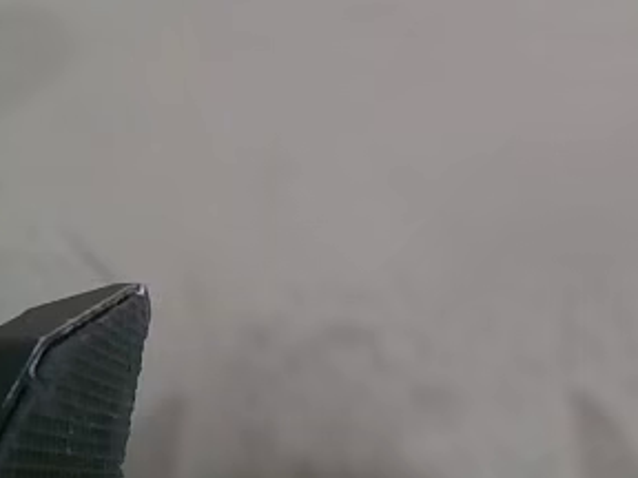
(1) Does point <253, 178> lie beyond 400 millimeters of the camera?
Solution: No.
(2) Does point <5, 34> lie beyond 200 millimeters of the camera?
Solution: Yes.
(3) Does point <395, 260> lie beyond 100 millimeters of the camera?
Solution: Yes.
(4) Does point <284, 295> lie beyond 100 millimeters of the camera?
Solution: Yes.
(5) Does point <165, 220> lie beyond 470 millimeters of the camera?
Solution: No.
(6) Does point <118, 348> lie beyond 200 millimeters of the camera?
Solution: No.
(7) What's the distance between point <118, 348> and point <253, 178> (millimetres)? No need to be exact. Just the number.
Solution: 125
